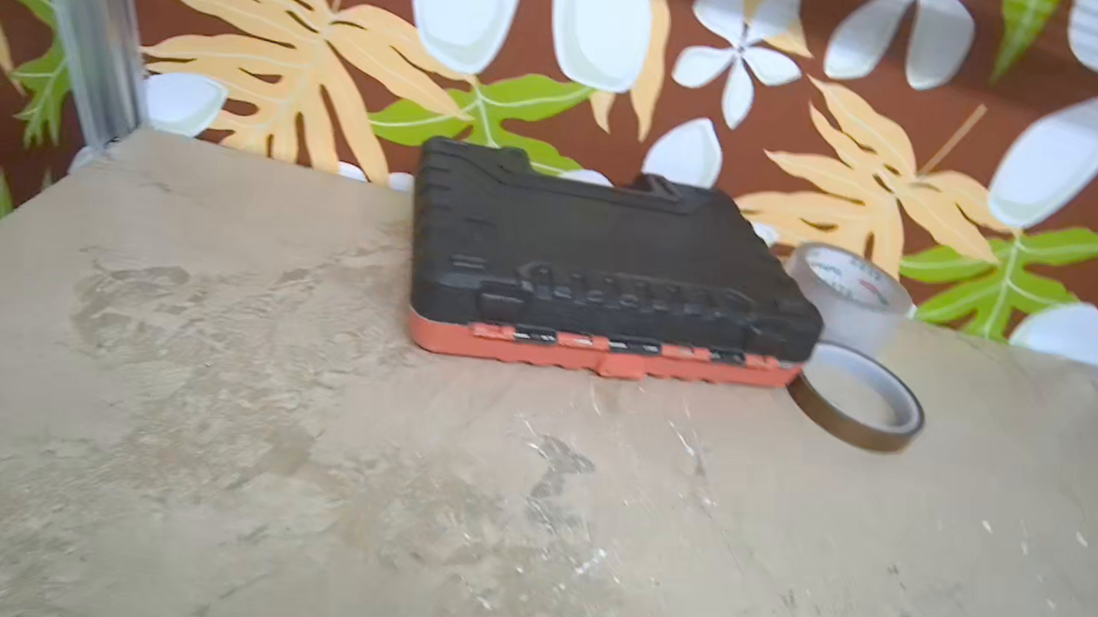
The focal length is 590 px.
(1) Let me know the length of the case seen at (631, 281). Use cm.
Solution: 25
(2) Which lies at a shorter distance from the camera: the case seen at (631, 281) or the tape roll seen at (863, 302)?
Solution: case
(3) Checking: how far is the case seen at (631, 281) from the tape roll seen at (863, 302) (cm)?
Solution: 26
